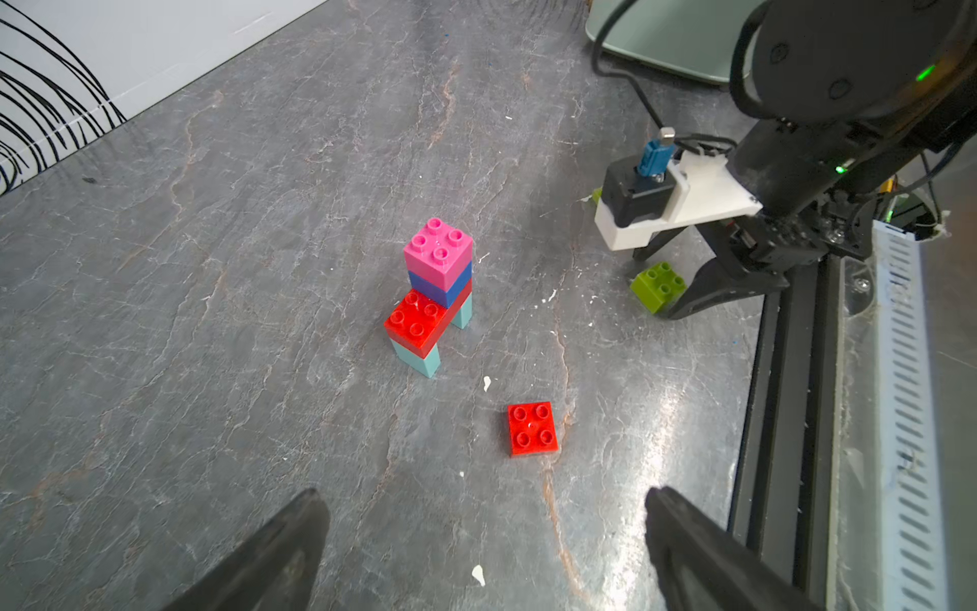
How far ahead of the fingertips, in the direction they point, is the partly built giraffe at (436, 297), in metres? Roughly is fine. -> ~0.15m
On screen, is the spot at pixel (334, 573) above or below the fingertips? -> below
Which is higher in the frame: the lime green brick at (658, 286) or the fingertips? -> the lime green brick at (658, 286)
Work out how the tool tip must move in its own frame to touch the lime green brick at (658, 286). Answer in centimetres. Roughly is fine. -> right by 15cm, then down by 3cm, then forward by 21cm
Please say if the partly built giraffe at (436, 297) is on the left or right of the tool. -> left
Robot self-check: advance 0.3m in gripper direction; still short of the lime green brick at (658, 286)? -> no
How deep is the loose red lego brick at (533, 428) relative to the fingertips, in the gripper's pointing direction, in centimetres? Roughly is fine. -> ~11cm
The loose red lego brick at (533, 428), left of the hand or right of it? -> right
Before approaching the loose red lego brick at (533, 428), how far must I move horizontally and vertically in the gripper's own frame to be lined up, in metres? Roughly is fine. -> right by 0.03m, then down by 0.09m
